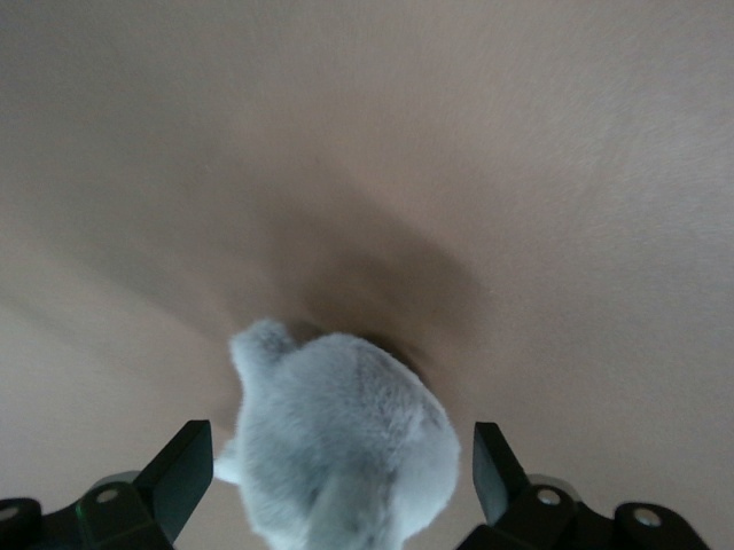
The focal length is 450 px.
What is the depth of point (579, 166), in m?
0.15
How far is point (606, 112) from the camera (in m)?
0.14
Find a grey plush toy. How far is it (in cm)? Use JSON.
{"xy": [340, 457], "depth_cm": 13.6}
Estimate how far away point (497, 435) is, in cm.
13.7
